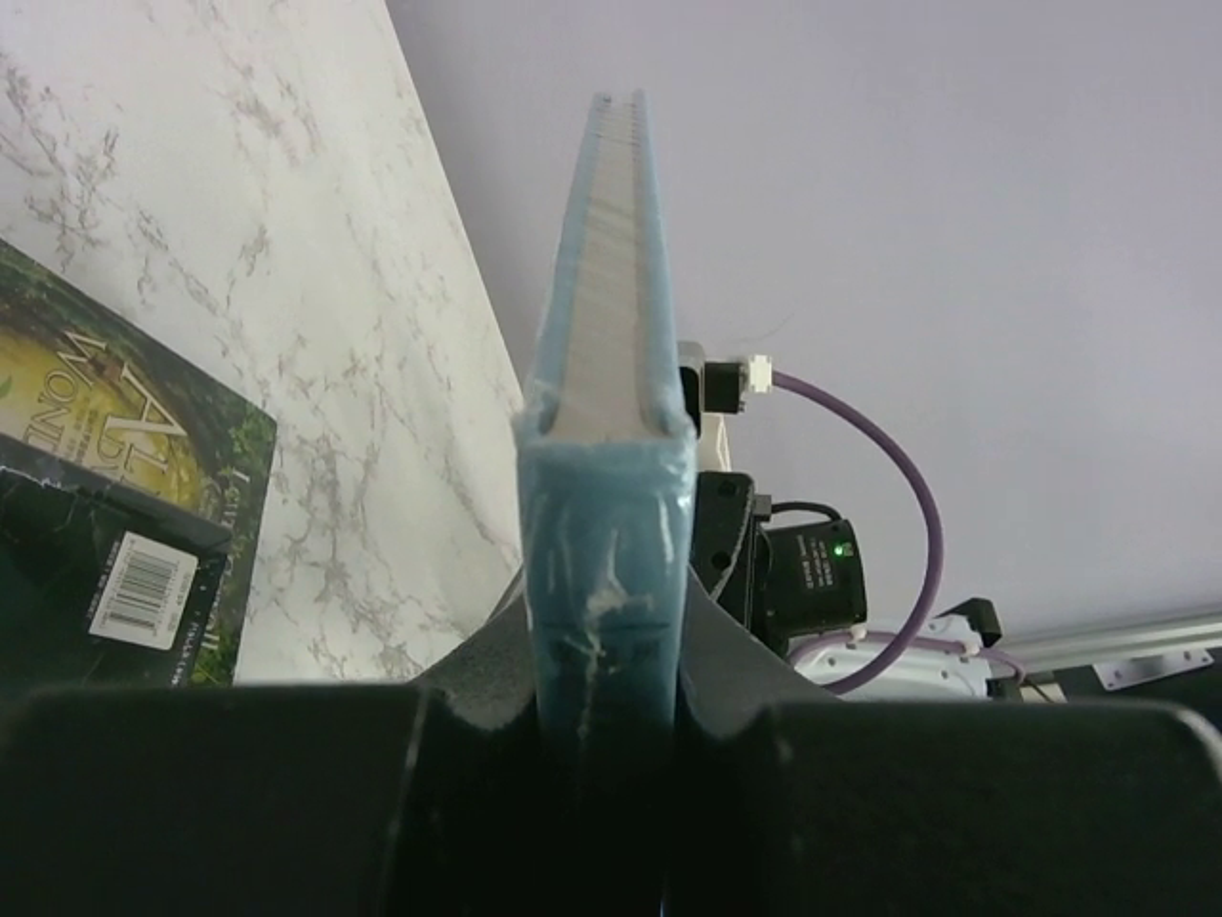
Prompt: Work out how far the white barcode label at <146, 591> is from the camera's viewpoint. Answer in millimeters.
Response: 261 mm.

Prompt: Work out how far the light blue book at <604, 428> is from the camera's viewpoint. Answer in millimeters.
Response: 63 mm.

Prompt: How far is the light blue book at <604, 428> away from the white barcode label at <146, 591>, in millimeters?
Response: 263 mm.

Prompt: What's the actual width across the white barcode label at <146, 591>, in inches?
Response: 1.1 in.

